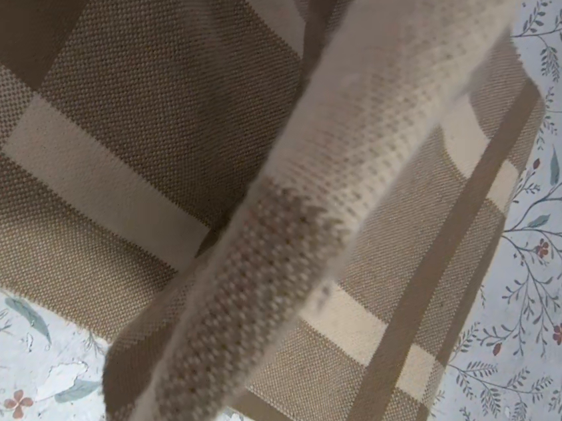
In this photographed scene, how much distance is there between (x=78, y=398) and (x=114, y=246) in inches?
3.48

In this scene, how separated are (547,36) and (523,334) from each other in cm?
22.9

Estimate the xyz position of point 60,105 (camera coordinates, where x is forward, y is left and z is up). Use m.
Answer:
(0.193, 0.103, 0.048)

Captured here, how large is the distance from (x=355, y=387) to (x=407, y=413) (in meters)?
0.056

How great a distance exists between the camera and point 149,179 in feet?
0.729

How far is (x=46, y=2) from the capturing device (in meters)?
0.183

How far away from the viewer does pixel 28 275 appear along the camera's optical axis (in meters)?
0.199

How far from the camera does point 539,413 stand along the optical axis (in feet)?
1.527

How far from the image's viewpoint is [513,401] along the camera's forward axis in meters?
0.449

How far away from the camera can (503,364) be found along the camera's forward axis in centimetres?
44.1

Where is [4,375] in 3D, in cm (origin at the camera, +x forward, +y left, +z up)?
(20.7, 14.7, -8.5)

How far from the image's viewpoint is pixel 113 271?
0.223 meters

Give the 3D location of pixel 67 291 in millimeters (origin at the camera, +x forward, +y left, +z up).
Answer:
(212, 110, -40)

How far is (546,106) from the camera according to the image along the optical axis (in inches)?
18.27

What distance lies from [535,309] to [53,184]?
1.364 feet

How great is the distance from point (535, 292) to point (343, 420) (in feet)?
0.746

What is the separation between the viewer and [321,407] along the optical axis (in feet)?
0.982

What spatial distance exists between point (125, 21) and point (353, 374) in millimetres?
240
